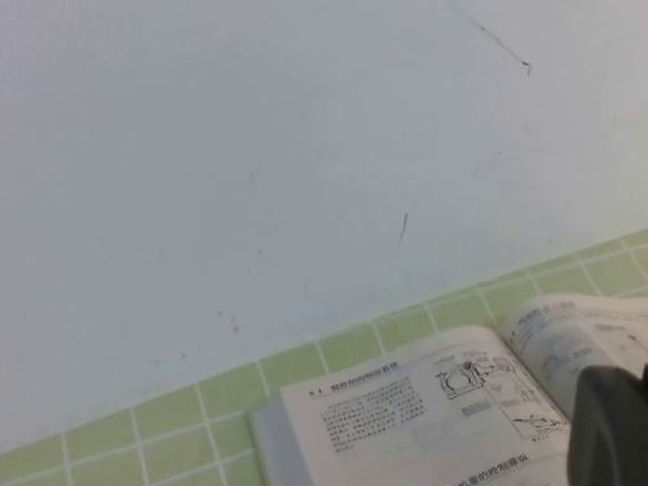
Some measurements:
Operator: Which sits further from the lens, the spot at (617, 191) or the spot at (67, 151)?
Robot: the spot at (617, 191)
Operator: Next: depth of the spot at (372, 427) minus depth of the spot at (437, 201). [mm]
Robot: -83 mm
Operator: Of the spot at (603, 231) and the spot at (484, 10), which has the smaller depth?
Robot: the spot at (484, 10)
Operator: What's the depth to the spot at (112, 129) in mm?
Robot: 478 mm
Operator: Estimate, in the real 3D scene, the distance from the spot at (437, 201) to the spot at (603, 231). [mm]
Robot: 194 mm
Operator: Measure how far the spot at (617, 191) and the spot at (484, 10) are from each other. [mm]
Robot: 244 mm
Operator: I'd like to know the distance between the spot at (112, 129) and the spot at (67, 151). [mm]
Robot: 30 mm
